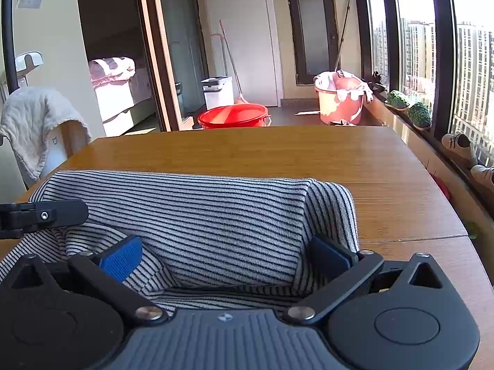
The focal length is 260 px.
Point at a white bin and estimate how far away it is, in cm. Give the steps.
Pixel: (219, 91)
Opposite edges: (204, 95), (233, 88)
Size in pixels = sqrt((233 - 204)^2 + (95 - 88)^2) = 30 px
True size: about 24.0 cm
Distance from the camera = focal length * true size / size in pixels = 260 * 24.0 / 30 = 208.0 cm
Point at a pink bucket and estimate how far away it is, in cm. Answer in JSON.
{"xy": [340, 97], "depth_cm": 163.5}
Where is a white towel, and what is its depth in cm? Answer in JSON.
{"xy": [39, 124], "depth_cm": 39.7}
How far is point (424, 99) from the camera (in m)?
1.128
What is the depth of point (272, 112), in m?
2.267
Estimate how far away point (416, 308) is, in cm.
4.7
